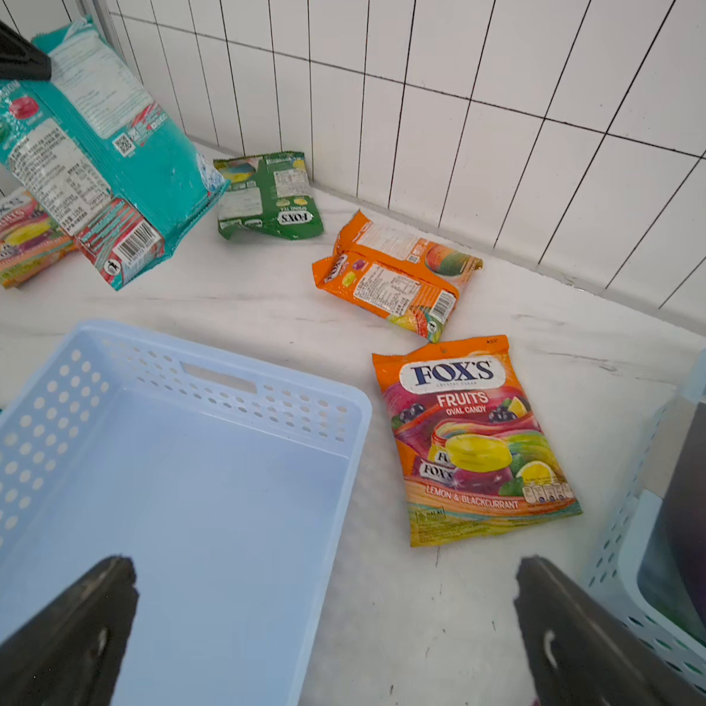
**Looking at this photo's reflection in a mirror, which side of the picture is the orange candy bag at (484, 479) on, right or left?**
left

**What sign is the basket at (178, 454)'s horizontal offset from centre if rightward counts as positive, negative or positive?**
negative

